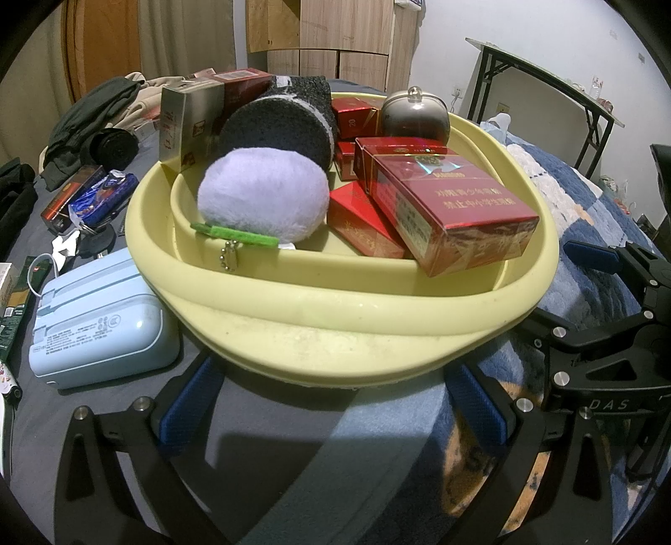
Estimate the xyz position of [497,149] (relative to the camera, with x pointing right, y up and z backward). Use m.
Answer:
(0.142, 0.107, -0.170)

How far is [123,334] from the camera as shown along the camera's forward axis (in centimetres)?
8.1

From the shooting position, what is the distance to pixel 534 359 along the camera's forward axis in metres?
0.103

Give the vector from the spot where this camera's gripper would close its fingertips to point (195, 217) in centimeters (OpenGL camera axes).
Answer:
(-8.1, 6.8, -0.5)

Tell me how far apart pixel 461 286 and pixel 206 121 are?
0.521 feet

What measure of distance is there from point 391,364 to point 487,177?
0.095 metres

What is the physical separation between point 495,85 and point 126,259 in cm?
217.0

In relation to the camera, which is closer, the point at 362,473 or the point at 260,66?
the point at 362,473

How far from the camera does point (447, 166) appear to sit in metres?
0.104

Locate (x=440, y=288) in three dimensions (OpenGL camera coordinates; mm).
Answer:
(44, -5, -100)

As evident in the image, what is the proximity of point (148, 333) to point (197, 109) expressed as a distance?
0.380 feet

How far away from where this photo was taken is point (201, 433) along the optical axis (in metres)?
0.085

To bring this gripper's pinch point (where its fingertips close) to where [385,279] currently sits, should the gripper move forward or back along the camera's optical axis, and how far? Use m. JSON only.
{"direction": "back", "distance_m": 0.034}

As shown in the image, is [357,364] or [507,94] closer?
[357,364]

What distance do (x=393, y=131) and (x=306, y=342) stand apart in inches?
5.03

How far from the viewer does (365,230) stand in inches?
4.80

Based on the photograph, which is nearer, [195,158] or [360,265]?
[360,265]

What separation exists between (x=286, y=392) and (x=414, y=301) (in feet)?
0.216

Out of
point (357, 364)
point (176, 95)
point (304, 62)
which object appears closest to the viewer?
point (357, 364)

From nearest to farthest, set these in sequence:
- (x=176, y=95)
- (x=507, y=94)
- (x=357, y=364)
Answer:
(x=357, y=364), (x=176, y=95), (x=507, y=94)

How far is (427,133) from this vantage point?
0.417ft

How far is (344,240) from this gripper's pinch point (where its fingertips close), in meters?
0.055

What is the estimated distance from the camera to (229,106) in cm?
12.2

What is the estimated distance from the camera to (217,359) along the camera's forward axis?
0.323 feet

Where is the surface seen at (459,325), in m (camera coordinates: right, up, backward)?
(0.039, -0.015, -0.071)

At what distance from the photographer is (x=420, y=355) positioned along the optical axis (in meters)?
0.069

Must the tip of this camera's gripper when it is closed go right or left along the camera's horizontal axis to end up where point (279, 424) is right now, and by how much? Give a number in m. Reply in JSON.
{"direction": "left", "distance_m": 0.021}
